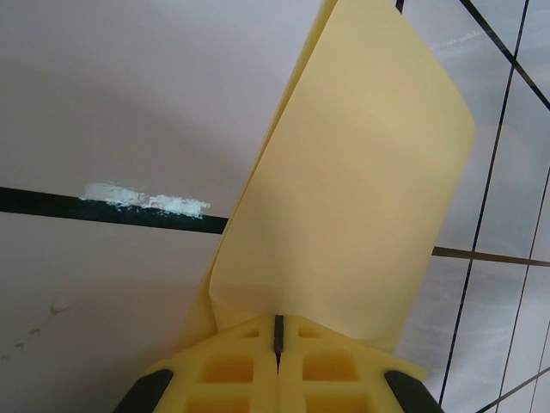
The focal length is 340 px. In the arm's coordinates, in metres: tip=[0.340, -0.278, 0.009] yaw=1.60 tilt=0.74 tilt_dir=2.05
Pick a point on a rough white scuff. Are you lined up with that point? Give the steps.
Rough white scuff: pixel (146, 198)
Where the gripper would land if lowered vertically: (272, 328)
Error right in the image ≈ -0.033 m
Error up in the image ≈ 0.040 m
Image right, in the arm's axes = (cos(yaw), sin(yaw)) = (cos(1.60), sin(1.60)) = (-0.029, 1.000)
Image up, in the arm's axes = (-sin(yaw), cos(yaw)) = (-1.000, -0.029)
Move = error right × image right + error up × image up = -0.033 × (-0.029, 1.000) + 0.040 × (-1.000, -0.029) = (-0.039, -0.034) m
Goal = tip + move = (0.340, -0.278) + (-0.039, -0.034) = (0.301, -0.312) m
Distance to move = √((-0.039)² + (-0.034)²) = 0.052 m
Lined up (within 0.02 m)? 0.052 ≥ 0.02, so no
